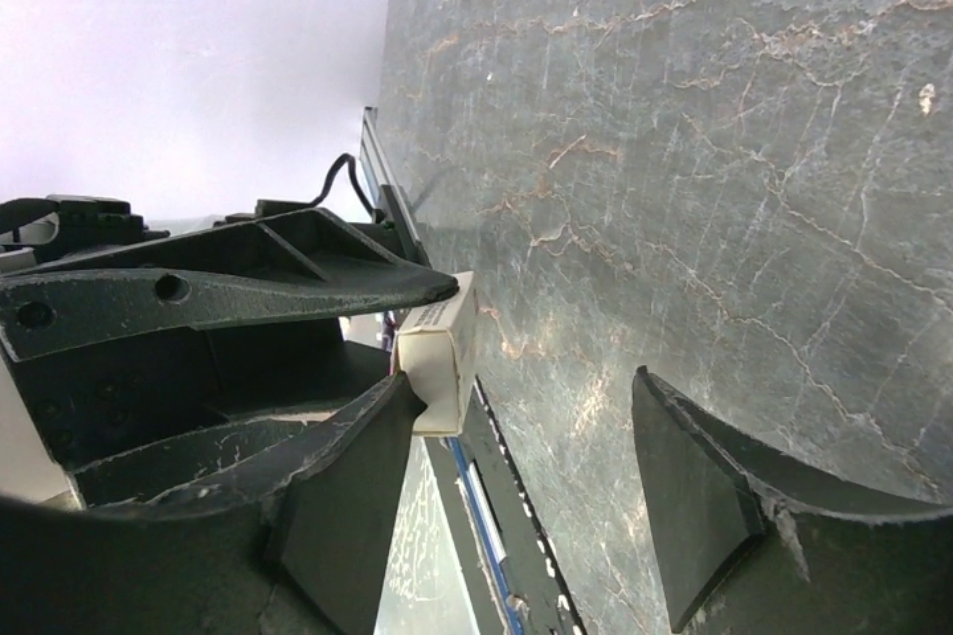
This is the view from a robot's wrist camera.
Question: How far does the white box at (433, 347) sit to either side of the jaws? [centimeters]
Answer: About 2.2 centimeters left, I think.

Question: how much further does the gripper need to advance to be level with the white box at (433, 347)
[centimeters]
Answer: Around 0.5 centimeters to go.

